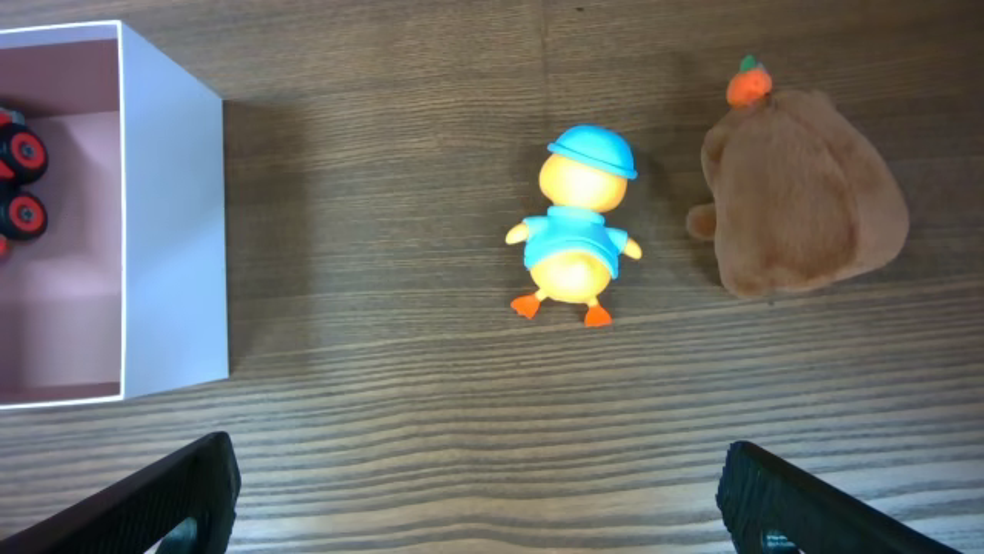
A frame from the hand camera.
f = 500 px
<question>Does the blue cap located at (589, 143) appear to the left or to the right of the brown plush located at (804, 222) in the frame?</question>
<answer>Left.</answer>
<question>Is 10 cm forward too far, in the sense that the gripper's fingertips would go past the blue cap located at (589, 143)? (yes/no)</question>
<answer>No.</answer>
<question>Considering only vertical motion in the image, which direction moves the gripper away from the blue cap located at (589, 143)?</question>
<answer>Down.</answer>
